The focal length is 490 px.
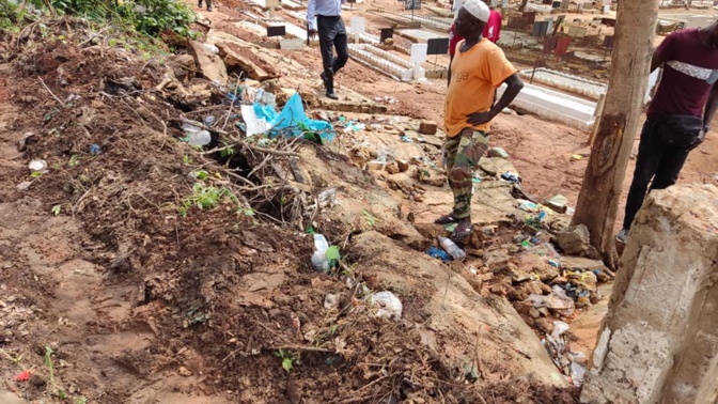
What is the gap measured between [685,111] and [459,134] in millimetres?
1712

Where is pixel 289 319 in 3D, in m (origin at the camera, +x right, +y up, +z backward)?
(-0.32, -0.54, -2.26)

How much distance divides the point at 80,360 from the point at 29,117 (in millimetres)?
3082

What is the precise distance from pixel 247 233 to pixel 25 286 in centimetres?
113

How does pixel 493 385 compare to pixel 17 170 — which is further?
pixel 17 170

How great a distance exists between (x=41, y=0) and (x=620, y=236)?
299 inches

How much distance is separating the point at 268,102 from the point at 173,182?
2341 millimetres

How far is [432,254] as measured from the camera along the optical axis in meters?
3.88

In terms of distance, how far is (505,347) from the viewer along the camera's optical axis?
253 centimetres

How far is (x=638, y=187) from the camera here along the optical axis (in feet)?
13.7

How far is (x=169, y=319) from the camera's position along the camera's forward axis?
7.74 ft

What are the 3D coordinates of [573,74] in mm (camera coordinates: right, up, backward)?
(5089, 3033, -11617)

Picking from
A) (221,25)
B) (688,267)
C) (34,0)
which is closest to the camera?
(688,267)

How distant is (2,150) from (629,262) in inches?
172

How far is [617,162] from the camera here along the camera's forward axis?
394 centimetres

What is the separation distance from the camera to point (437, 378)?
201 cm

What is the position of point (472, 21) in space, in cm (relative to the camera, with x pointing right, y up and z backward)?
(79, 125, -339)

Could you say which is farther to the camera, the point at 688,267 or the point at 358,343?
the point at 358,343

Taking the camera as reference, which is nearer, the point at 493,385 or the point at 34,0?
the point at 493,385

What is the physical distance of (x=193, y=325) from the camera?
230 cm

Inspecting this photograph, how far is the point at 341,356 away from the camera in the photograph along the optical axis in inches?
82.4

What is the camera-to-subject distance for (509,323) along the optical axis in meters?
2.82

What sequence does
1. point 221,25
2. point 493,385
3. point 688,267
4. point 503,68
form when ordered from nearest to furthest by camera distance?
point 688,267, point 493,385, point 503,68, point 221,25
